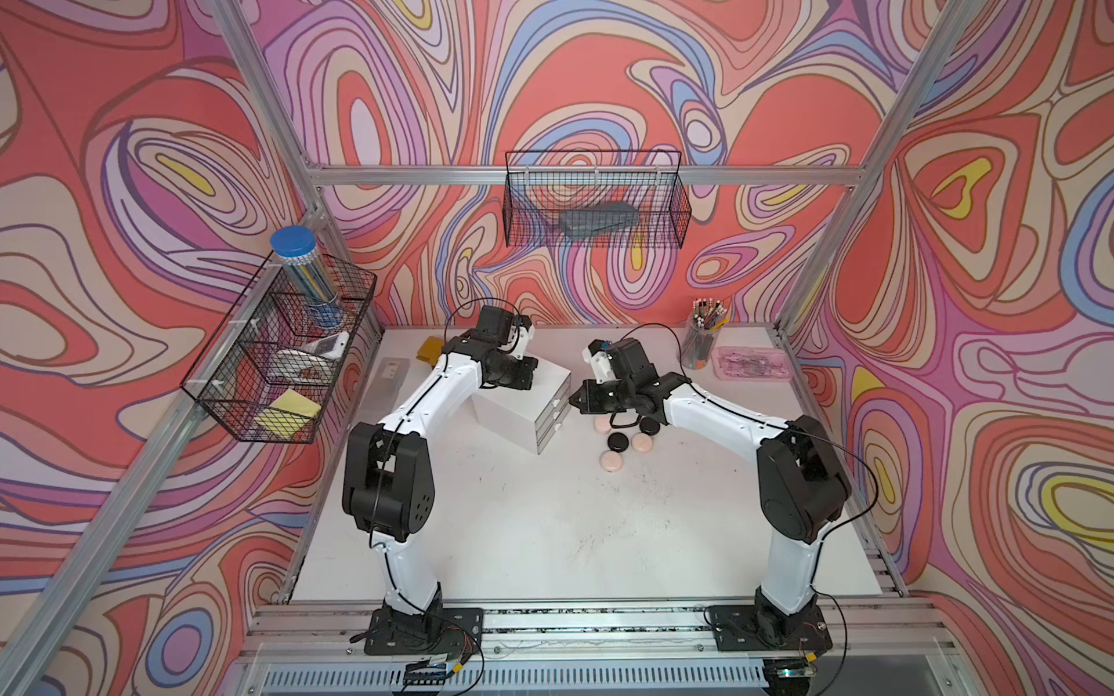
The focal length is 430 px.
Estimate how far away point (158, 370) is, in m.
0.59
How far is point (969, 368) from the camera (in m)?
0.70
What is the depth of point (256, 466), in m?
0.79
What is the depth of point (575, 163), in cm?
91.8
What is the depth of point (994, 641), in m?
0.67
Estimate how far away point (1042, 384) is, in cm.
59.0
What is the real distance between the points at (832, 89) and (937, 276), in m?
0.40
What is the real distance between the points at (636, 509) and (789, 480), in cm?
44.5
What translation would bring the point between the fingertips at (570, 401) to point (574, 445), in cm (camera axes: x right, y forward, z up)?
1.0, 7.1, -10.8
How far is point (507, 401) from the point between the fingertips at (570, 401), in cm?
13.3
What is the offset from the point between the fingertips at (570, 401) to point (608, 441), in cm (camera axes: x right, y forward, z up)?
9.0, 7.2, -9.7
